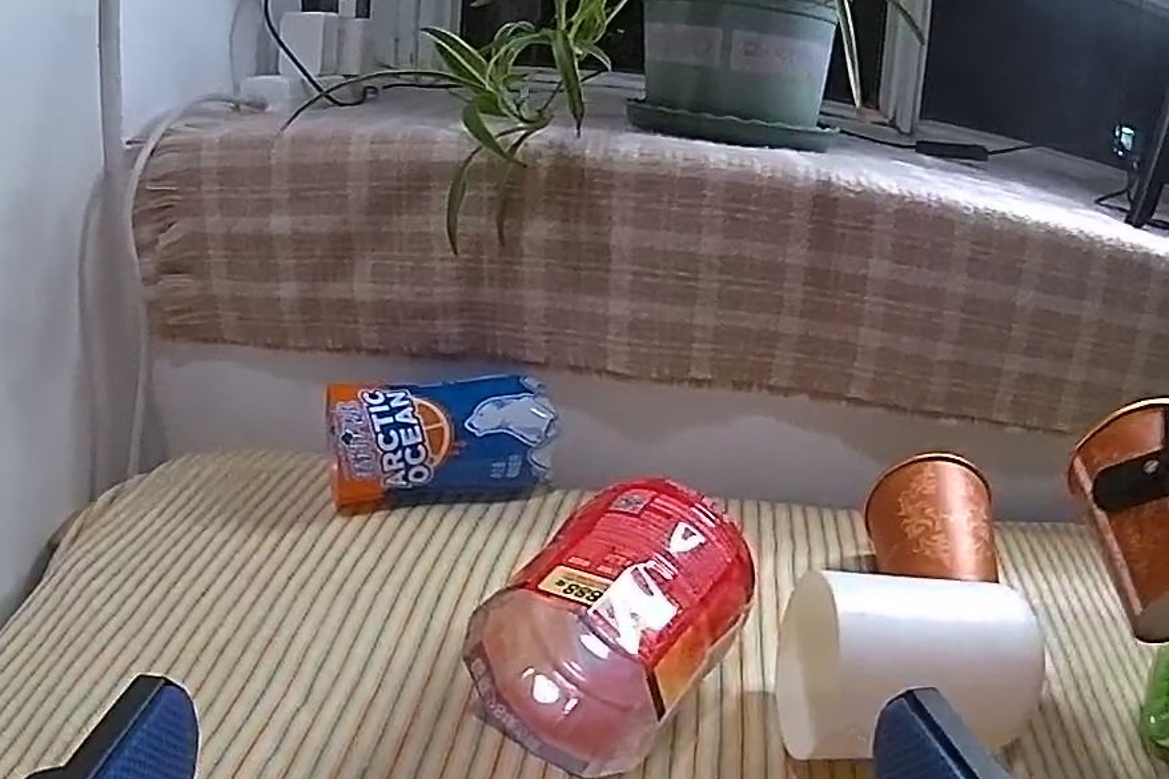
1. How wide does the hand have to open to take the red jar seen at x=611, y=629? In millimeters, please.
71
2. Which one is more in the foreground, the red jar seen at x=611, y=629 or the blue Arctic Ocean can seen at x=438, y=442?
red jar
3. Please tell me whether the potted plant seen at x=738, y=29 or the held cup seen at x=1157, y=535 is farther from the camera.
potted plant
4. Work out which of the checked ledge seen at x=724, y=282 and the white cup seen at x=911, y=662 is closer to the camera.
white cup
